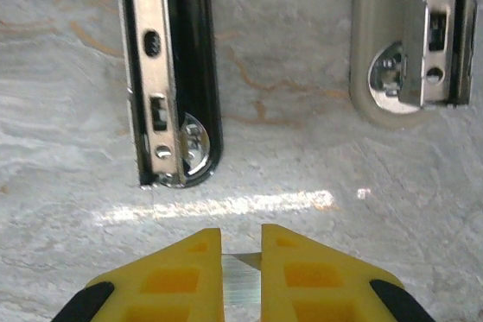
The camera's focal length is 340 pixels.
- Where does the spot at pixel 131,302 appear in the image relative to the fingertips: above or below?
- The spot at pixel 131,302 appears below the fingertips in the image.
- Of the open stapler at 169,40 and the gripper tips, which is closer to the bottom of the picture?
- The gripper tips are closer to the bottom edge than the open stapler at 169,40.
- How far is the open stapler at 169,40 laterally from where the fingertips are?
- Compared with the fingertips, the open stapler at 169,40 sits off to the side by 23 millimeters to the left.
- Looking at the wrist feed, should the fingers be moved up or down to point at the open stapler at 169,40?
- For pointing at the open stapler at 169,40, the required shift in the wrist image is up.
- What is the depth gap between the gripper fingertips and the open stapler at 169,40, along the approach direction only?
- In the gripper's forward direction, the gap from the tips to the open stapler at 169,40 measures 41 millimeters.
